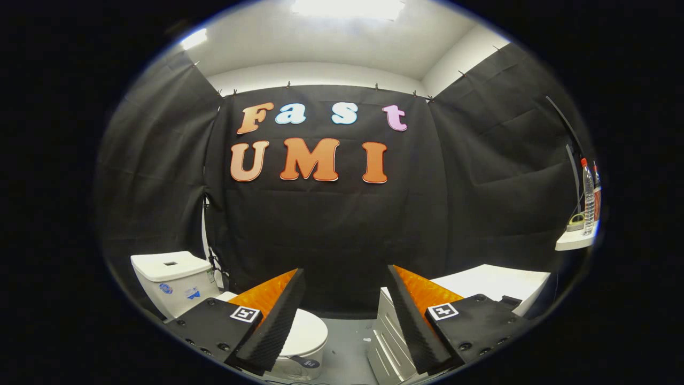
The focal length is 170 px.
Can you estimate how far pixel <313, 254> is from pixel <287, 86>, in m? 1.88 m
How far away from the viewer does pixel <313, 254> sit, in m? 1.28 m
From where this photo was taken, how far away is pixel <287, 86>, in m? 1.37 m
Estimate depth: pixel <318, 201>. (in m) 1.29 m
